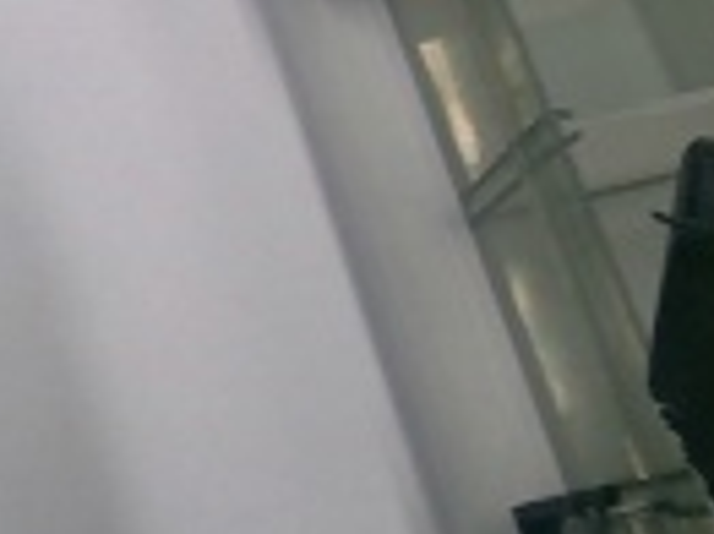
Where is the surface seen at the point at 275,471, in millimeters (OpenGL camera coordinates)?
(-13, -31, -188)

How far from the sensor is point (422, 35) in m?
0.199

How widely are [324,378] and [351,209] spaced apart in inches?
1.13

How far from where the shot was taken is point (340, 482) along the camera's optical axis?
0.190 metres

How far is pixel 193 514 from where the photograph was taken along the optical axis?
0.183 m

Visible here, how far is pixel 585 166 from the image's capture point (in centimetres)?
18.6

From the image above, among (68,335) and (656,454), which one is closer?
(656,454)

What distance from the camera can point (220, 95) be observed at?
0.202 meters

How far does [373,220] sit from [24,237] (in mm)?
58

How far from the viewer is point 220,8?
20.6 centimetres

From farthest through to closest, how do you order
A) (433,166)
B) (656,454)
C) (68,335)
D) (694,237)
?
(433,166) → (68,335) → (656,454) → (694,237)

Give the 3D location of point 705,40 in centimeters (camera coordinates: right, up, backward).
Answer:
(6.0, 4.1, -22.7)

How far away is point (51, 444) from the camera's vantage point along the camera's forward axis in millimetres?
180

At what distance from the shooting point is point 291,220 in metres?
0.199

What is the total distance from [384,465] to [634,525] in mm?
40

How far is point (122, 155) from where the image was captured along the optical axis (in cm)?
19.5

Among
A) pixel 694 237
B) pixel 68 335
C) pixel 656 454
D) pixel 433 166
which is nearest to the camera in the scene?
pixel 694 237

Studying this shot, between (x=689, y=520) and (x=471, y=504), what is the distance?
1.62 inches

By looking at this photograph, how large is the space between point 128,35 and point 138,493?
77 millimetres

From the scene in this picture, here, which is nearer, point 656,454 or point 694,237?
point 694,237

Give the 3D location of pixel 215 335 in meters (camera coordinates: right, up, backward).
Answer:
(-0.023, -0.011, -0.191)

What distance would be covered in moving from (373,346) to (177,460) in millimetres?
36
